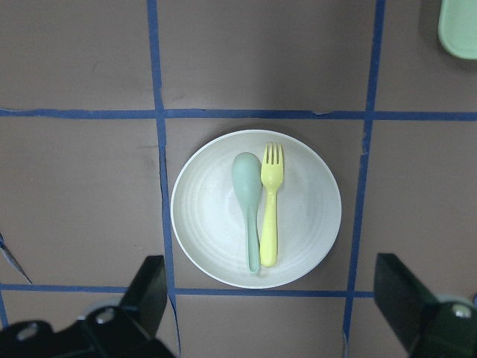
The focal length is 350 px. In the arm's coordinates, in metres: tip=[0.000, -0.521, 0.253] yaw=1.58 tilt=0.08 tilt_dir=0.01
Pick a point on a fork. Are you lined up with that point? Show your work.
Fork: at (272, 163)
Going straight down, the gripper lands at: (259, 150)
Error right in the image: about 0.014 m
Error up in the image: about -0.013 m
Image right, in the arm's axes = (cos(yaw), sin(yaw)) = (cos(1.58), sin(1.58)) = (-0.009, 1.000)
Image up, in the arm's axes = (-sin(yaw), cos(yaw)) = (-1.000, -0.009)
Move = error right * image right + error up * image up = 0.014 * (-0.009, 1.000) + (-0.013) * (-1.000, -0.009) = (0.013, 0.014) m
Target = tip + move = (0.000, -0.521) + (0.013, 0.014) = (0.013, -0.507) m
Length of the move = sqrt(0.013^2 + 0.014^2) = 0.019 m
Lined up (within 0.02 m)? 0.019 < 0.02, so yes
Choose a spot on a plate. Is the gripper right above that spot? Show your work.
Plate: at (206, 214)
Going straight down, the gripper lands at: (259, 150)
Error right in the image: about -0.066 m
Error up in the image: about -0.077 m
Image right, in the arm's axes = (cos(yaw), sin(yaw)) = (cos(1.58), sin(1.58)) = (-0.009, 1.000)
Image up, in the arm's axes = (-sin(yaw), cos(yaw)) = (-1.000, -0.009)
Move = error right * image right + error up * image up = -0.066 * (-0.009, 1.000) + (-0.077) * (-1.000, -0.009) = (0.078, -0.065) m
Target = tip + move = (0.000, -0.521) + (0.078, -0.065) = (0.078, -0.586) m
Length of the move = sqrt(0.078^2 + (-0.065)^2) = 0.102 m
Lined up (within 0.02 m)? 0.102 >= 0.02, so no
